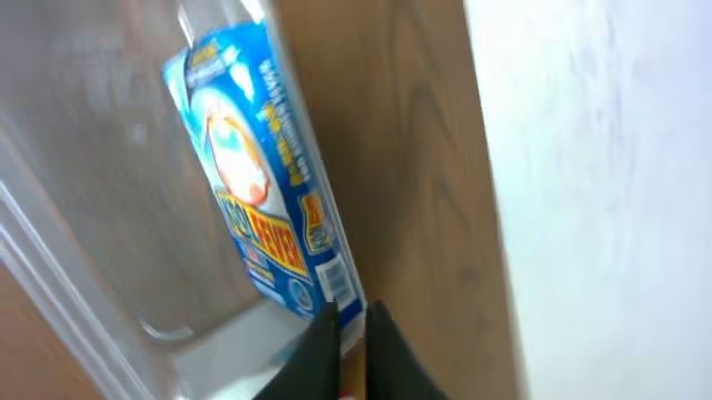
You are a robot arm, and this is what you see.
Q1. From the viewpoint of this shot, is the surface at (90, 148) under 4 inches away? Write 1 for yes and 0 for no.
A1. 0

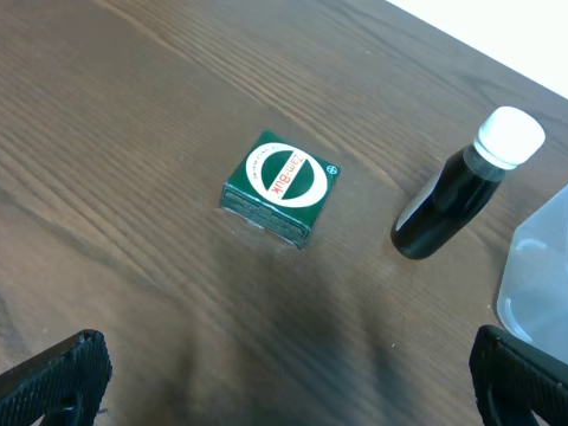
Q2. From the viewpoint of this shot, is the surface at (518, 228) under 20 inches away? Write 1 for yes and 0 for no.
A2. 1

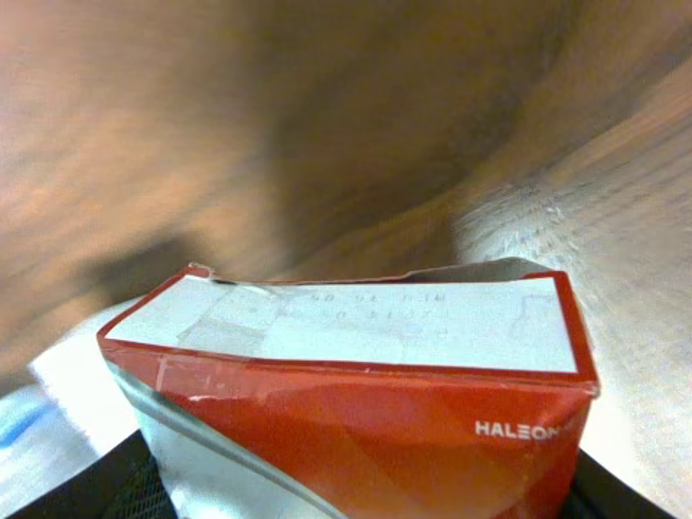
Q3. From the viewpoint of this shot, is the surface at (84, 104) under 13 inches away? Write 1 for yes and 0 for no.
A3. 1

